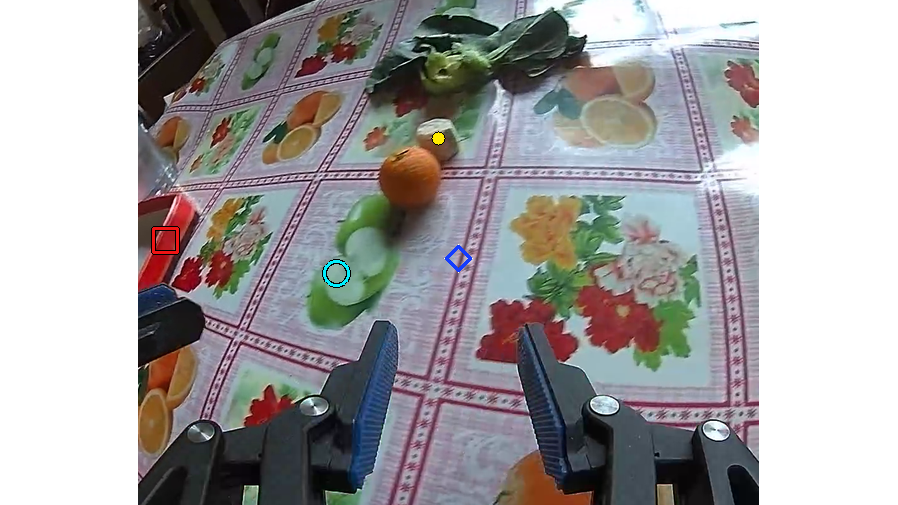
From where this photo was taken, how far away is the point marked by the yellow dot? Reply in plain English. It's roughly 221 millimetres from the lens.
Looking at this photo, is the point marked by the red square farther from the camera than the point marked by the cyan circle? Yep
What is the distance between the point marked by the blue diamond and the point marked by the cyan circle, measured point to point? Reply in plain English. Approximately 68 millimetres.
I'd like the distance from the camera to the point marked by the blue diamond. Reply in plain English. That's 190 millimetres.
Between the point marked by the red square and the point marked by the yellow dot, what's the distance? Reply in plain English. My estimate is 224 millimetres.
